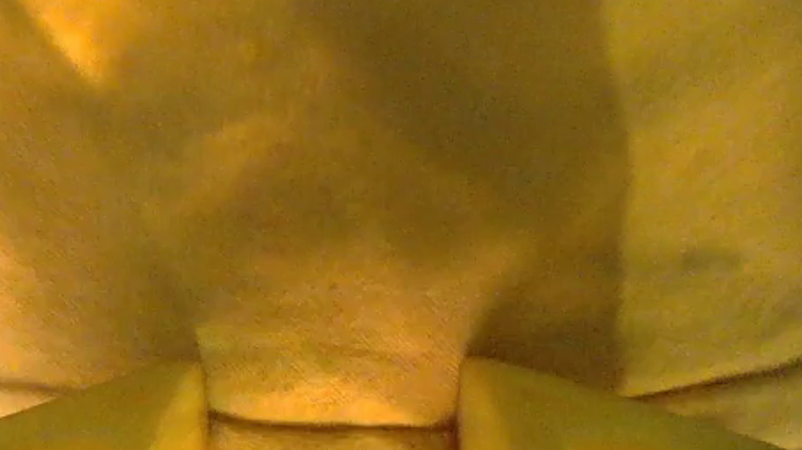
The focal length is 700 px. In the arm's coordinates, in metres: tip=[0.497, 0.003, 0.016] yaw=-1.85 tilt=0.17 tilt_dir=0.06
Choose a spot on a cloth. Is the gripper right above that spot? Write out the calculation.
Cloth: at (324, 54)
Where the gripper would land: (331, 392)
Gap right in the image ~ -0.001 m
Gap up in the image ~ 0.047 m
Image right, in the arm's axes = (cos(yaw), sin(yaw)) = (cos(-1.85), sin(-1.85)) = (-0.276, -0.961)
Image up, in the arm's axes = (-sin(yaw), cos(yaw)) = (0.961, -0.276)
Move = gap right * image right + gap up * image up = -0.001 * (-0.276, -0.961) + 0.047 * (0.961, -0.276) = (0.045, -0.012) m
Goal = tip + move = (0.497, 0.003) + (0.045, -0.012) = (0.542, -0.009) m
Length of the move = sqrt(0.045**2 + (-0.012)**2) = 0.047 m
Lined up (within 0.02 m)? 0.047 >= 0.02, so no
